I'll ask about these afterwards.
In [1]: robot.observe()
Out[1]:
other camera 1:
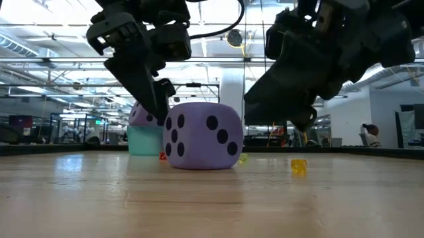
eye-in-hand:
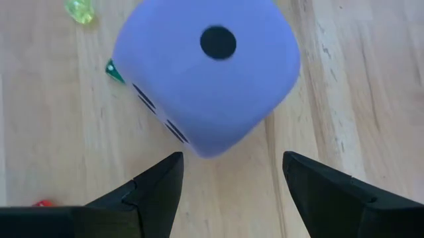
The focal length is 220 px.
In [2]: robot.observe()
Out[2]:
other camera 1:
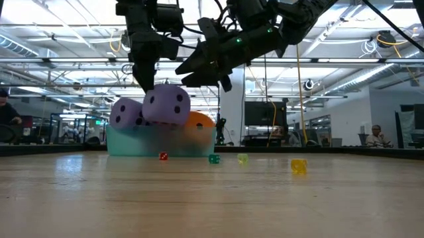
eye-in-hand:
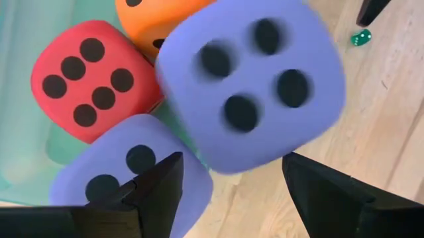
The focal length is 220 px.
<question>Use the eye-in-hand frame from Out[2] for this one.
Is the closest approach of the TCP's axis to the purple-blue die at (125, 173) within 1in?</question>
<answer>no</answer>
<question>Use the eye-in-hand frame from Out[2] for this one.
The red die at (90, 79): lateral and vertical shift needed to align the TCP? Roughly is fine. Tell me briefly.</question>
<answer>Needs 4in left and 1in up to point at the red die at (90, 79).</answer>
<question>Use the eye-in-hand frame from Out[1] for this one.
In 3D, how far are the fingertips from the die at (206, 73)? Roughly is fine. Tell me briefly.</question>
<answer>Approximately 2in.</answer>
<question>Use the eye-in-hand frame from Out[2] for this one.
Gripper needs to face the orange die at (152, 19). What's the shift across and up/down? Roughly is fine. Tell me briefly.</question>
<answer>2in left and 3in up, then it's aligned.</answer>
